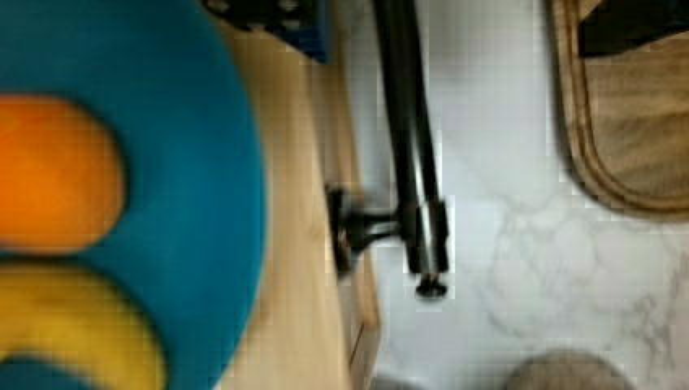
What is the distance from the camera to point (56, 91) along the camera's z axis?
22.1cm

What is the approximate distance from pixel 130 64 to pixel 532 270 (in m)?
0.264

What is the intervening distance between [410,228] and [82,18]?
17.4cm

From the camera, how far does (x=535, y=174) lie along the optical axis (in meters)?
0.324

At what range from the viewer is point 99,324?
202mm

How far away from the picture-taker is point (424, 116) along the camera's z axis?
248 mm

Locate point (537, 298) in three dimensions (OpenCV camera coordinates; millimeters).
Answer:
(122, 71, 331)

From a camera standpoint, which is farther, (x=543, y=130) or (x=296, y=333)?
(x=543, y=130)

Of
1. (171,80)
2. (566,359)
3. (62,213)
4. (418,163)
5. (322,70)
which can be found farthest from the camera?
(566,359)

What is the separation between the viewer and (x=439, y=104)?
0.331 metres

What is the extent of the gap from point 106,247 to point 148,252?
0.021m

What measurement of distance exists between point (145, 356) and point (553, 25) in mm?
290

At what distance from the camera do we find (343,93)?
1.090 feet

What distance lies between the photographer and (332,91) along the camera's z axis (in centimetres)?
30.9

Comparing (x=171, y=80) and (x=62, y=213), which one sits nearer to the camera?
(x=62, y=213)

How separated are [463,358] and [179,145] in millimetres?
237

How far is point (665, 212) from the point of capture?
301mm

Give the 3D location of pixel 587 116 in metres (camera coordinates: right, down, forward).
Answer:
(0.142, -0.044, 0.304)

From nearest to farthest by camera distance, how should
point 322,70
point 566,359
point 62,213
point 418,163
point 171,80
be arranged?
point 62,213, point 171,80, point 418,163, point 322,70, point 566,359

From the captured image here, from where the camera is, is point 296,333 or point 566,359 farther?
point 566,359

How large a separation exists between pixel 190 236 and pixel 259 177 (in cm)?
4.5

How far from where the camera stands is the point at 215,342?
0.207 metres

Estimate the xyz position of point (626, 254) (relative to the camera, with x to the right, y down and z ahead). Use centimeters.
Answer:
(17.5, 4.1, 32.0)
